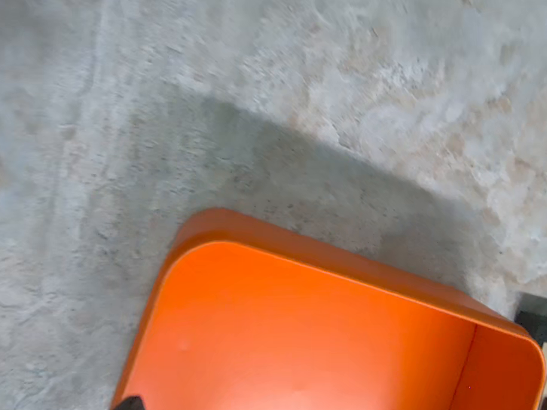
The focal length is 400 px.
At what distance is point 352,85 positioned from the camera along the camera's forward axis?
210mm

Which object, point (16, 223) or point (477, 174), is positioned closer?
point (16, 223)

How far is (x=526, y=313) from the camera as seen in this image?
0.238 metres

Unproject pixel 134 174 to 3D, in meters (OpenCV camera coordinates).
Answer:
(-0.062, -0.014, 0.202)

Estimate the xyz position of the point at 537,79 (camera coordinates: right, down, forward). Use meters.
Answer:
(0.163, -0.073, 0.223)

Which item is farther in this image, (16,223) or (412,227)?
(412,227)

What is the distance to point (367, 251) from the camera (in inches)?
8.78

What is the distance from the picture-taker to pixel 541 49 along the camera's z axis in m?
0.221

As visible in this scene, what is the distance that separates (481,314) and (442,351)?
0.209 ft

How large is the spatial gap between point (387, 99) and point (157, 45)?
11.7 centimetres

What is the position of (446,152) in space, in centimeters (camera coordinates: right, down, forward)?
(10.2, -2.8, 22.2)

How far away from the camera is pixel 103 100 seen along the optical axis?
19.6 centimetres

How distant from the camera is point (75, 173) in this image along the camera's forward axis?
199 mm

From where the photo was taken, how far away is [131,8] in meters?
0.192

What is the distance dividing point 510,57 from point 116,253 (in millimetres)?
238

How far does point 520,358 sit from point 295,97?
0.172m

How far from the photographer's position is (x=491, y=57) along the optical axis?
0.218 m

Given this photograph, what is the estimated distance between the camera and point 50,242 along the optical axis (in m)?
0.201

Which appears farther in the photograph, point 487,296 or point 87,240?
point 487,296

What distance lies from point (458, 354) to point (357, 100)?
0.156m
